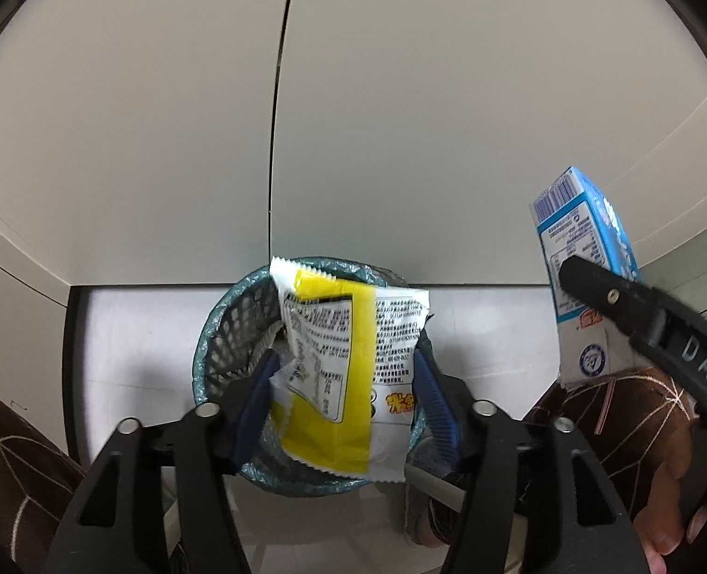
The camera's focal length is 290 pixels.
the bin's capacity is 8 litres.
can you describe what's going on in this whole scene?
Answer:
a black gripper is holding a yellow and white snack wrapper over a round, lined bin on a pale floor. behind it are plain off-white panels, and a blue and white carton is on the right beside another black tool. some brown fabric with a pale line pattern shows at the bottom corners.
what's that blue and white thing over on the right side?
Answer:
a drink carton
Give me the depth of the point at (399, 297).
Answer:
Looks like 10.7 centimetres.
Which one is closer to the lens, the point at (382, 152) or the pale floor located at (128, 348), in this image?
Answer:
The point at (382, 152) is nearer.
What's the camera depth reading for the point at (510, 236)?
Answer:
The camera is 36.6 centimetres from the point at (510, 236).
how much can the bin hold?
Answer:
the bin can hold 8 litres.
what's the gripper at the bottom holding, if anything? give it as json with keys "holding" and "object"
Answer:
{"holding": true, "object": "yellow and white wrapper"}
